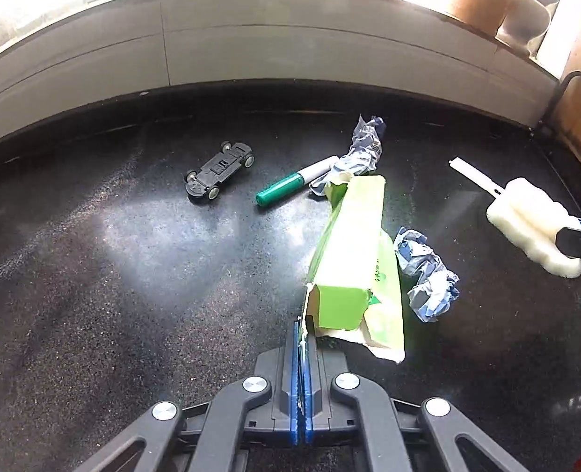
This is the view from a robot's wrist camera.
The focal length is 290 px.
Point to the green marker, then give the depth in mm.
(294, 181), 260mm
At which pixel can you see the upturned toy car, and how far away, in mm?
(219, 176), 257mm
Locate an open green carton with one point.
(353, 250)
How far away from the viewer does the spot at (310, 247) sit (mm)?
236
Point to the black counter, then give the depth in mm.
(107, 279), 200mm
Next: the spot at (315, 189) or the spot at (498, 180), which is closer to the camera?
spot at (315, 189)
